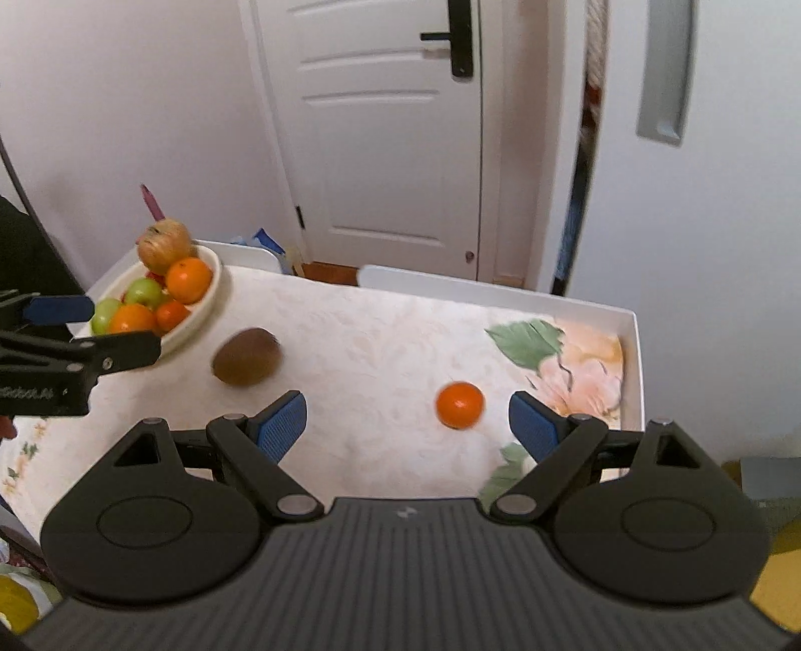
Viewed in portrait after a clockwise quarter-turn, does the kiwi lie toward the top or bottom?
A) top
B) bottom
A)
The gripper is over the kiwi and must go to the orange located at (460, 401). Which way across the image should it move, right or left?
A) left
B) right
B)
A sideways reach starts at the pink flower located at (585, 387) and ends at the orange located at (460, 401). Which image direction is that, left or right?
A) left
B) right
A)
